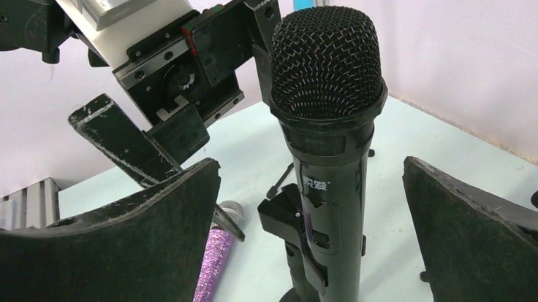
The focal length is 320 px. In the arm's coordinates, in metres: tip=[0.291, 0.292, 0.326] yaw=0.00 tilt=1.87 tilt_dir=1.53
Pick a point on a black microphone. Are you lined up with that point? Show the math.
Black microphone: pixel (326, 119)
Going straight down, the gripper lands at: (319, 223)
Gap right in the picture ≈ 0.010 m
Gap up in the picture ≈ -0.018 m, after correcting for the viewing angle (in raw pixels, the point is above the landing spot)
Picture right, in the arm's axes = (cos(yaw), sin(yaw)) = (cos(0.00), sin(0.00)) = (1.000, 0.000)
Picture up, in the arm's axes = (-sin(yaw), cos(yaw)) = (0.000, 1.000)
Move = gap right × picture right + gap up × picture up = 0.010 × (1.000, 0.000) + (-0.018) × (0.000, 1.000) = (0.010, -0.018) m
Target = tip + move = (0.291, 0.292) + (0.010, -0.018) = (0.301, 0.274) m
Distance to move = √(0.010² + (-0.018)²) = 0.021 m
Lined up (within 0.02 m)? 0.021 ≥ 0.02, so no
